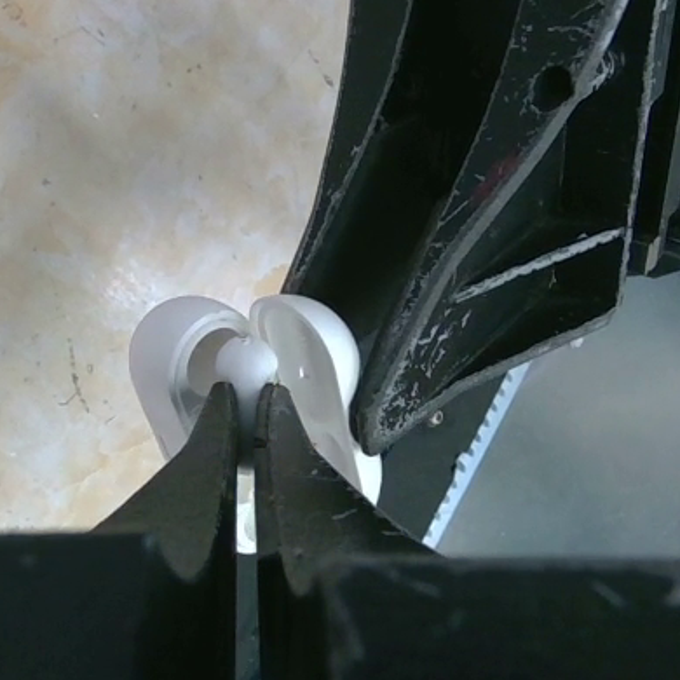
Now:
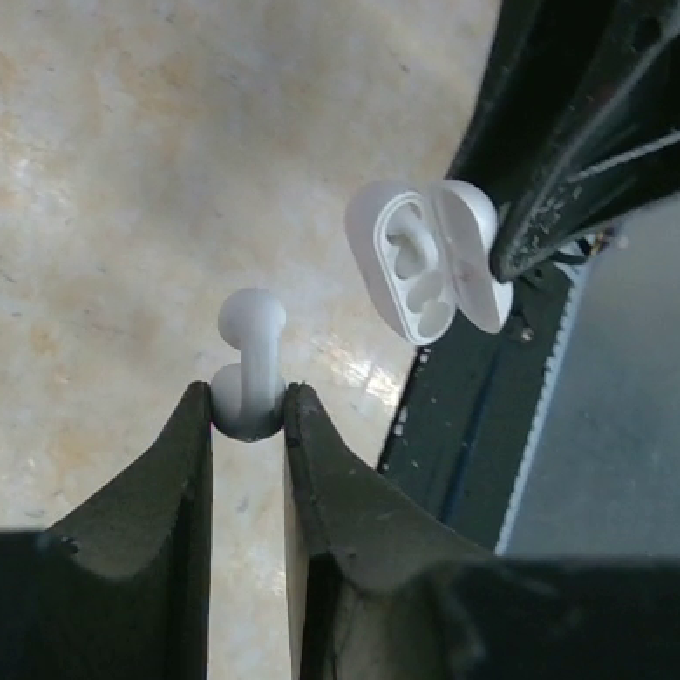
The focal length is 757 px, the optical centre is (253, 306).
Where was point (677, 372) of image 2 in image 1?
[630, 508]
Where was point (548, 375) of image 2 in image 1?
[459, 474]
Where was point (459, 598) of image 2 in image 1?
on the gripper
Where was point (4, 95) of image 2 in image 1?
out of view
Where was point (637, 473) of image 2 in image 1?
hidden
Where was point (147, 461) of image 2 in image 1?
on the gripper
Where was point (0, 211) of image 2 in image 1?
out of view
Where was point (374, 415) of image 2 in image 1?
hidden
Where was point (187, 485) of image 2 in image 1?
on the gripper
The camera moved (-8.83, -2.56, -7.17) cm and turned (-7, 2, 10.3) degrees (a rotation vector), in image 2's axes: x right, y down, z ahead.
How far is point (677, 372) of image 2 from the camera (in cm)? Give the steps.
Match in image 1: (630, 508)
Lens distortion: small
Without the rotation = (630, 508) rotated by (7, -2, -10.3) degrees = (612, 344)
Parallax in x = 612 − 677 = -65 px
Pixels from centre = 612 − 253 = 359 px
Depth = (focal length × move right − pixels from centre × move ahead) / parallax = (757 × (-8.83) − 359 × (-7.17)) / (-65) = (-6684.31 − (-2574.03)) / (-65) = -4110.28 / (-65) = 63.2 cm
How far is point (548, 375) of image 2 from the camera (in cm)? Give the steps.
Match in image 1: (459, 474)
Lens distortion: small
Without the rotation = (459, 474) rotated by (7, -2, -10.3) degrees = (446, 343)
Parallax in x = 446 − 548 = -102 px
Pixels from centre = 446 − 253 = 193 px
Depth = (focal length × move right − pixels from centre × move ahead) / parallax = (757 × (-8.83) − 193 × (-7.17)) / (-102) = (-6684.31 − (-1383.81)) / (-102) = -5300.5 / (-102) = 52.0 cm
